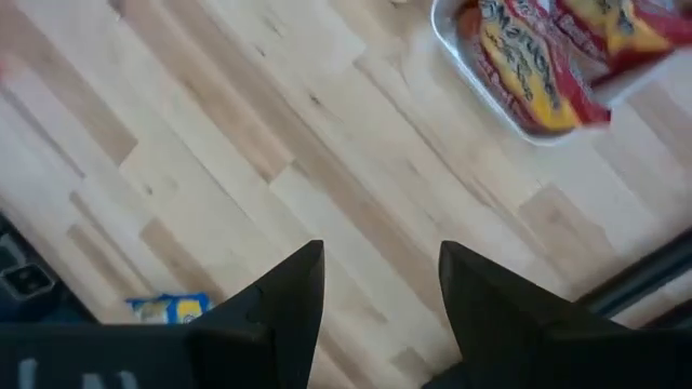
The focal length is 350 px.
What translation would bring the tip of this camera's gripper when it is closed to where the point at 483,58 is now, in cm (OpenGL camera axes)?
(8.4, 11.8, -14.0)

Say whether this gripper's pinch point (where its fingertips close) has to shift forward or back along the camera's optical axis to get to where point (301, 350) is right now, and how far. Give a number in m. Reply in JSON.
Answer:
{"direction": "back", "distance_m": 0.031}

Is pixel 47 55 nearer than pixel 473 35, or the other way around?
pixel 473 35

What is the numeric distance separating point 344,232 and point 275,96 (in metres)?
0.16

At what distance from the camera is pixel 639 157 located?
0.31m

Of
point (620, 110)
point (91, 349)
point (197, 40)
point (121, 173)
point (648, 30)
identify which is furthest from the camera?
point (121, 173)

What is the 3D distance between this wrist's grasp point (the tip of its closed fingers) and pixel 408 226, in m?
0.26

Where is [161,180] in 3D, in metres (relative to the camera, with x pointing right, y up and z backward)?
(-0.227, 0.020, -0.415)

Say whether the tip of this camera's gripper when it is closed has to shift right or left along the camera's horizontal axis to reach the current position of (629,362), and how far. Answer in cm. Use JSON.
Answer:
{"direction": "right", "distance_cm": 2.3}

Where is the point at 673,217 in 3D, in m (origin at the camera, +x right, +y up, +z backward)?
(0.294, -0.018, -0.316)

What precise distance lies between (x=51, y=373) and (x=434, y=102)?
1.126 feet

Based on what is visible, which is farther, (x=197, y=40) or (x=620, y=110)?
(x=197, y=40)

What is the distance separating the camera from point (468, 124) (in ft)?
1.11

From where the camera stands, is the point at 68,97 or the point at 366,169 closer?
the point at 366,169

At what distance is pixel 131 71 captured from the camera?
1.309ft

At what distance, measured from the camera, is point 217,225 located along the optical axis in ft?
1.34

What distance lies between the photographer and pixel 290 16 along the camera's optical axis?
35.3 centimetres

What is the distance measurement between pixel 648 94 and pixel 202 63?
1.426ft

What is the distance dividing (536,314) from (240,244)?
1.261 ft

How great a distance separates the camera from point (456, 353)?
37.9 centimetres

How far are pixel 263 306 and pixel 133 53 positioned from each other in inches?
17.47

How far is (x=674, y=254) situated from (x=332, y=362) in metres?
0.36

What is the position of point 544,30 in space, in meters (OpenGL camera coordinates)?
(0.119, 0.103, -0.214)

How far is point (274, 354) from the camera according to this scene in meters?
0.06

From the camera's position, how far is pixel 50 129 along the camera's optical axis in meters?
0.43

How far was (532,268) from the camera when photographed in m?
0.35

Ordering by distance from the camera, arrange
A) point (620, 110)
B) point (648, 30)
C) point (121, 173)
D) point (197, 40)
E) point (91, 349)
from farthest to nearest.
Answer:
1. point (121, 173)
2. point (197, 40)
3. point (620, 110)
4. point (648, 30)
5. point (91, 349)
